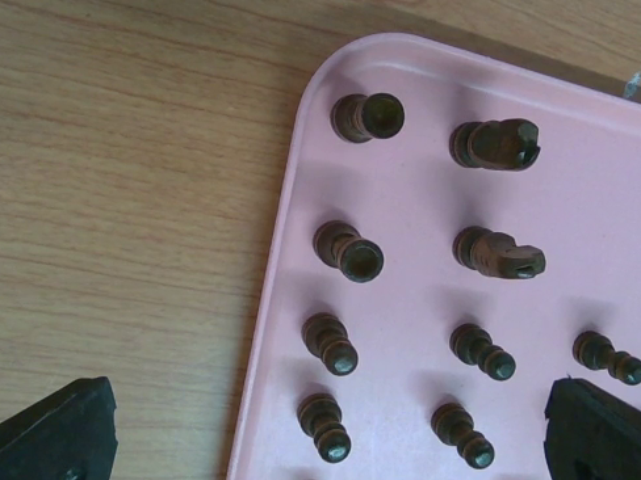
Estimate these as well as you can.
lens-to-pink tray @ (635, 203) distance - 21.6 cm
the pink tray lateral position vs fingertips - 12.9 cm right
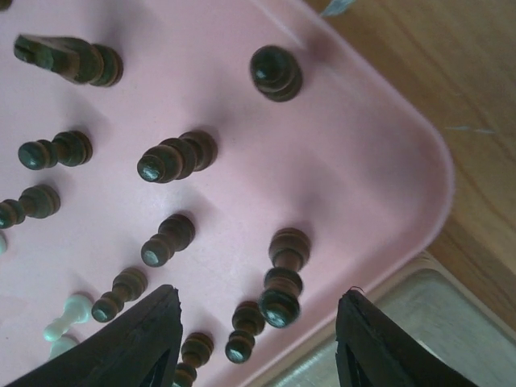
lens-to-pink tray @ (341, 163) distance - 12.4 cm
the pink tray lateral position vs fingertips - 3.1 cm right
